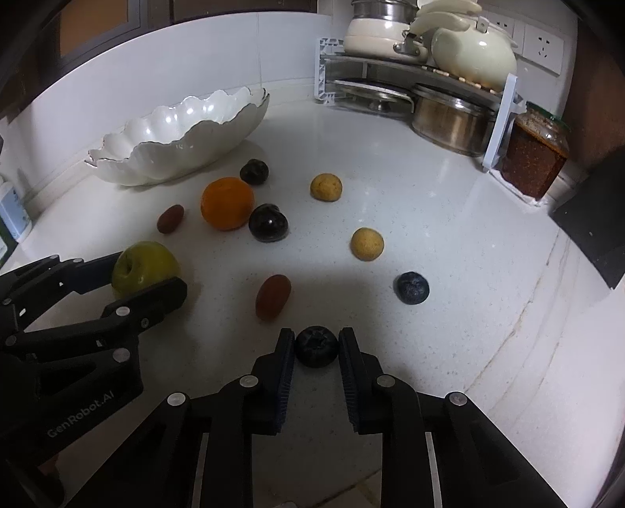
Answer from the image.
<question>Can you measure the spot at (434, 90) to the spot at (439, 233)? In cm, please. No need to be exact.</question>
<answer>27</answer>
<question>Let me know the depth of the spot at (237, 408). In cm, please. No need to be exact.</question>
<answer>6</answer>
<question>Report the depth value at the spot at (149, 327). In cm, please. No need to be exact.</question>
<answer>9</answer>
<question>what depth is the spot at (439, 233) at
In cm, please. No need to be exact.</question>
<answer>19</answer>
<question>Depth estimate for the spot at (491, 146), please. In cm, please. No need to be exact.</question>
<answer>25</answer>
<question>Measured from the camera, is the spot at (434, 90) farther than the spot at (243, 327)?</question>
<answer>yes</answer>
